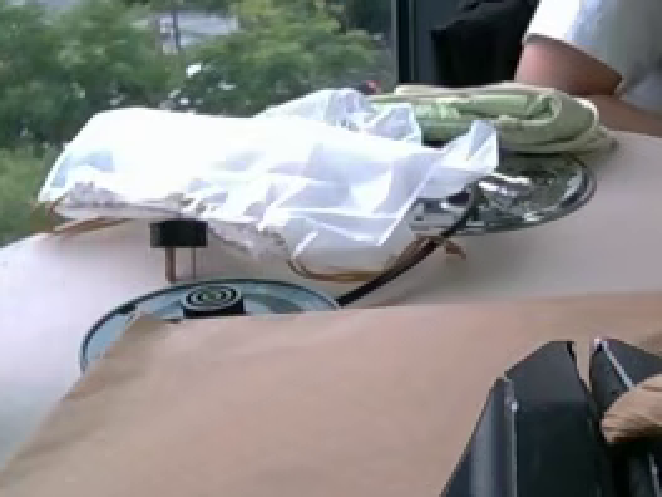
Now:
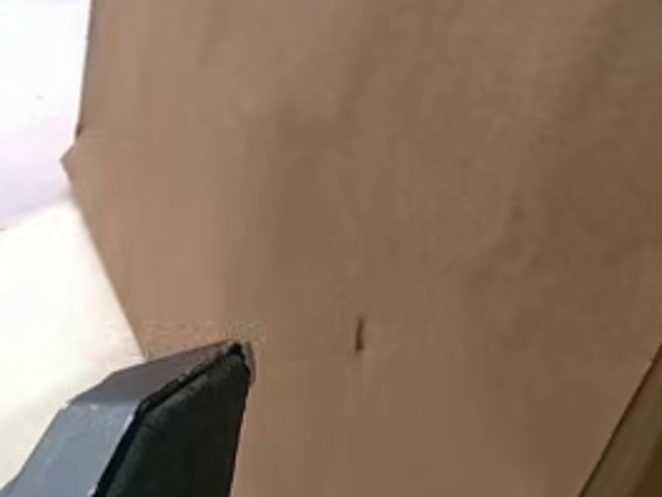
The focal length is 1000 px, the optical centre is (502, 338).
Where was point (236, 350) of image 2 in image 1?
on the gripper
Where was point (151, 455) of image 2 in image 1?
on the gripper
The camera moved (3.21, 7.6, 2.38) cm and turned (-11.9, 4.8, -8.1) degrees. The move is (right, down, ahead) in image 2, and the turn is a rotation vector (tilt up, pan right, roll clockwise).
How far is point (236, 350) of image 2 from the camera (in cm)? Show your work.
In image 1: it moves with the camera, so can't triangulate
Depth: about 10.2 cm
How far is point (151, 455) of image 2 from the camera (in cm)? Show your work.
In image 1: it moves with the camera, so can't triangulate
Depth: about 7.5 cm
